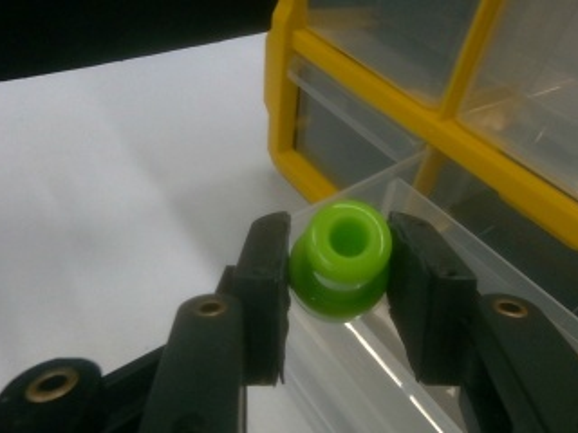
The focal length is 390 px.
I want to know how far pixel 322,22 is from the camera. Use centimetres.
24.0 cm
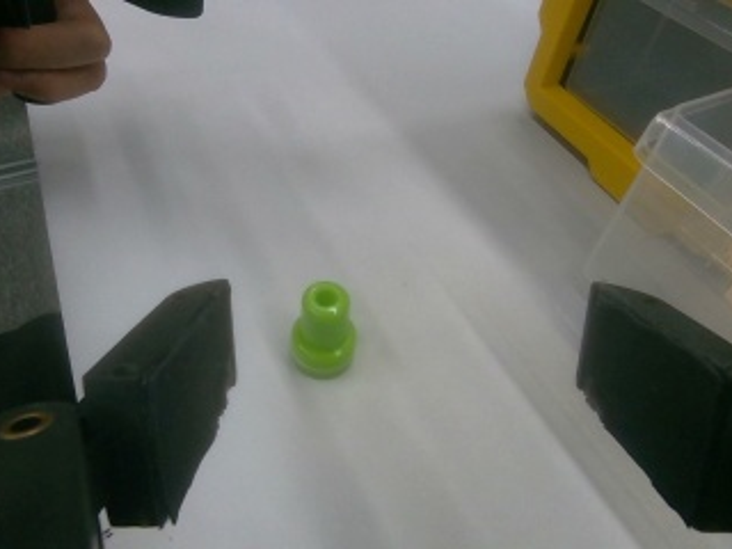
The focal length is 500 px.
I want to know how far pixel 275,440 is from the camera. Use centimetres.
18.3 cm
